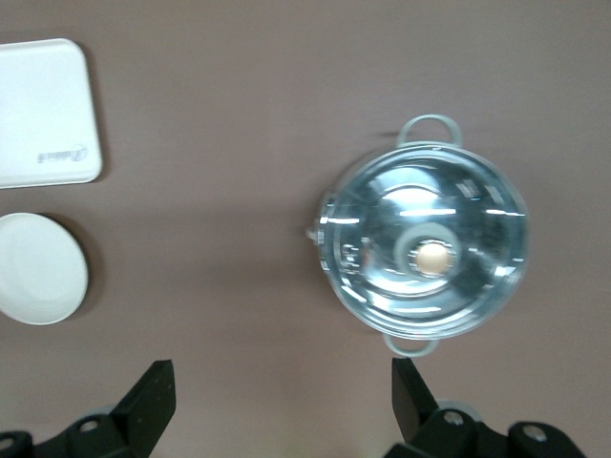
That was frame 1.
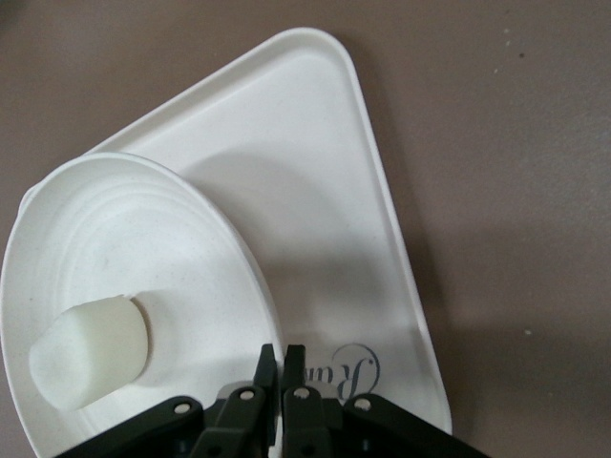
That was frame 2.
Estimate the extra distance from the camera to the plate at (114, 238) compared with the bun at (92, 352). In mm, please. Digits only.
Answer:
28
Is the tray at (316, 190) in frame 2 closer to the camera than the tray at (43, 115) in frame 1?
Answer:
Yep
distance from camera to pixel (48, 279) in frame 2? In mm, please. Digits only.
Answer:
208
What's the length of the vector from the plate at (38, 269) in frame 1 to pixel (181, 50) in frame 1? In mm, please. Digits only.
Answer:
453
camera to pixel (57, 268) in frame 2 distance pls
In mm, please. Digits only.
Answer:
207
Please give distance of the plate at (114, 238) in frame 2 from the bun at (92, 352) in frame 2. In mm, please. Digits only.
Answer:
59
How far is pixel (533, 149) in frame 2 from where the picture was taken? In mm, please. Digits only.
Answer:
146
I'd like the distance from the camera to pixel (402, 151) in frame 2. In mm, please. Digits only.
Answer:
170
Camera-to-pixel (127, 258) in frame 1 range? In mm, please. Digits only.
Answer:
630
